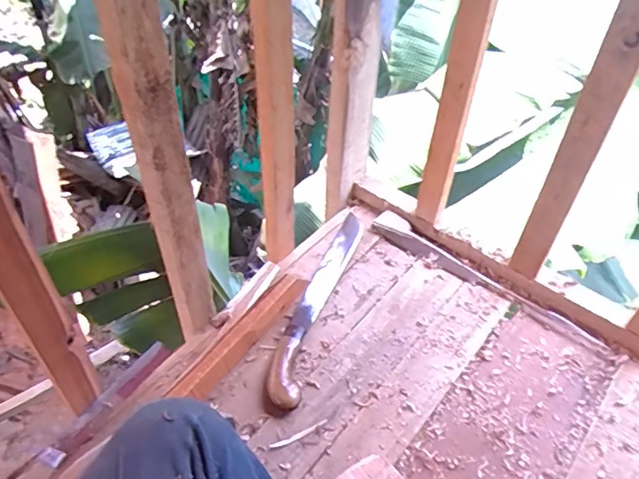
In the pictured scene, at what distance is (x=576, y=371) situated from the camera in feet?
2.578

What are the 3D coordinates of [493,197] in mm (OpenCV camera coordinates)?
(580, -142, 1688)

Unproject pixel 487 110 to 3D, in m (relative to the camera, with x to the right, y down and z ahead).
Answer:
(0.537, -0.414, 1.618)

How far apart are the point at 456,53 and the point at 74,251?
728 millimetres

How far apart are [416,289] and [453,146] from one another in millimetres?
255

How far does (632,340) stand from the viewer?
31.27 inches

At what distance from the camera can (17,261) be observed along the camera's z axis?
0.494m

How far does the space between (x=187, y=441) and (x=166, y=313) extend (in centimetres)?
90.9

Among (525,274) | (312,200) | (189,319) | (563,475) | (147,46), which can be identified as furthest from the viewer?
(312,200)

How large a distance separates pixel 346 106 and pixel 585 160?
0.391 meters

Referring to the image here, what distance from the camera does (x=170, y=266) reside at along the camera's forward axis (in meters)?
0.724

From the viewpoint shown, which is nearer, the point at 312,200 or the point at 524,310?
the point at 524,310

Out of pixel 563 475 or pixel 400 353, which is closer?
pixel 563 475

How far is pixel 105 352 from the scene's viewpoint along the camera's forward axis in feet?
6.417

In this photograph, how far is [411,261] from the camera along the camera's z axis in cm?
93.9

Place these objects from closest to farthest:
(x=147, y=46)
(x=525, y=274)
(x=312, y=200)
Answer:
(x=147, y=46) < (x=525, y=274) < (x=312, y=200)

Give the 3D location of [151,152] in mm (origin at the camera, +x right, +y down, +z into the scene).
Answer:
(-198, -103, 593)

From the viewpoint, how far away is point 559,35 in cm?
167.5

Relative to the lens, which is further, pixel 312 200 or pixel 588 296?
pixel 312 200

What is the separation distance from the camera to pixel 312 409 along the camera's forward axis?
73.3 cm

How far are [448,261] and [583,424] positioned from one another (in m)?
0.334

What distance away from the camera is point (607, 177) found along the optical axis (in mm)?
1543

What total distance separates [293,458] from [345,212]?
504 mm
